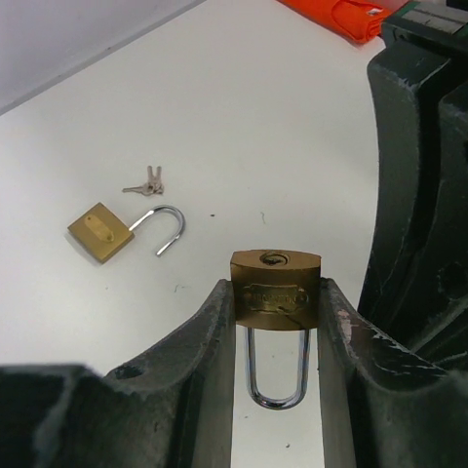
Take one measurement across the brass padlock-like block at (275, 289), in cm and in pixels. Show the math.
True size ≈ 2.7 cm
Edge pixels: (275, 251), (275, 330)
Apparent size = 330 − 251 = 79 px
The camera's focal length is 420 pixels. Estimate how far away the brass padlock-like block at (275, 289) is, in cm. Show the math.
Distance = focal length × true size ÷ apparent size = 420 × 2.7 ÷ 79 = 14.4 cm
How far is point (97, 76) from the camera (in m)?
0.648
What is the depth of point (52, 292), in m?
0.488
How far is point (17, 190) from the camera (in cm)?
55.1
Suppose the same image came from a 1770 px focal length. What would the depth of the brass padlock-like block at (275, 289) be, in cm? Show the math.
Distance = focal length × true size ÷ apparent size = 1770 × 2.7 ÷ 79 = 60.5 cm
